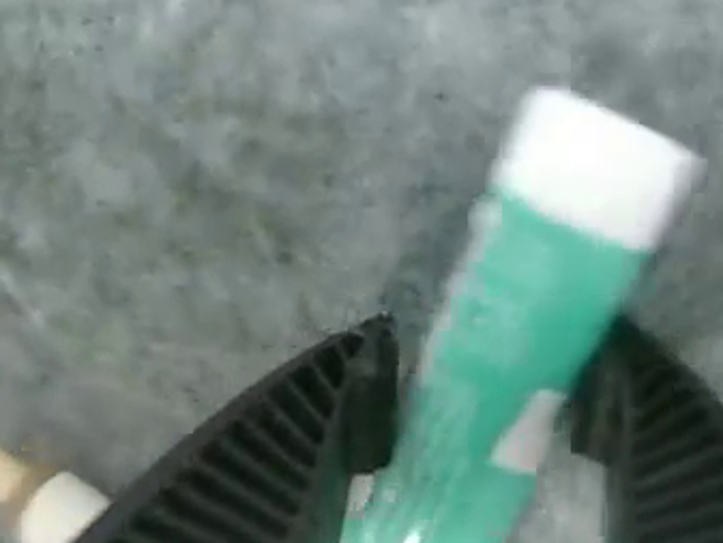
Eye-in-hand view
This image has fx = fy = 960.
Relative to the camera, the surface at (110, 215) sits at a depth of 0.143 meters.
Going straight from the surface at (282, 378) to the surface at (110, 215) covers 0.044 meters.
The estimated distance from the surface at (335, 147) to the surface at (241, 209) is 0.016 meters.
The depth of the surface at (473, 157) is 0.122 meters.
